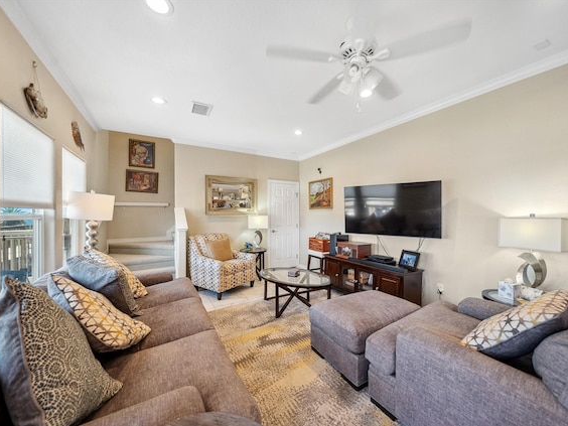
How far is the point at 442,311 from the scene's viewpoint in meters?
1.68

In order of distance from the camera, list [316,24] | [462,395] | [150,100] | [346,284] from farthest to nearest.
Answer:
1. [346,284]
2. [150,100]
3. [316,24]
4. [462,395]

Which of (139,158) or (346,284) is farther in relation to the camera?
(139,158)

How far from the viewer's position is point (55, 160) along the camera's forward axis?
2.22m

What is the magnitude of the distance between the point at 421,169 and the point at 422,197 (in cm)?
44

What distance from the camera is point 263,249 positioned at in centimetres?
460

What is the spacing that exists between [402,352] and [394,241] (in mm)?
2139

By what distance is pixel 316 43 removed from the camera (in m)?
1.72

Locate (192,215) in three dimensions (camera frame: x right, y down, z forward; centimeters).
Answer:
(-168, 3, 425)

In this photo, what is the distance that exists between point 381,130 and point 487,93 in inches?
49.9

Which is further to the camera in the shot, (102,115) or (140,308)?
(102,115)

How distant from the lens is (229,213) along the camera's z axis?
4.50 m

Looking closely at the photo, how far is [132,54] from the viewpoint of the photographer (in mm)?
1934

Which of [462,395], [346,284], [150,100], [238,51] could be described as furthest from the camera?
[346,284]

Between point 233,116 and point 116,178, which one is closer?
point 233,116

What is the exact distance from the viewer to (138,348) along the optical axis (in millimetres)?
1357

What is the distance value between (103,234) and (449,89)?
531cm

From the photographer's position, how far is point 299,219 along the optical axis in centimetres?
520

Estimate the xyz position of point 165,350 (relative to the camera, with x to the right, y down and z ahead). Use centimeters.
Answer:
(-65, 77, 128)

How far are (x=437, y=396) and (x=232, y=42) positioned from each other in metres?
2.60

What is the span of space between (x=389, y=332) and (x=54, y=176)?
10.4 ft

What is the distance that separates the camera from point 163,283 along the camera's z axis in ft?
8.12

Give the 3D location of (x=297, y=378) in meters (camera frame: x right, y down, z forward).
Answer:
(0.11, 1.26, 1.70)
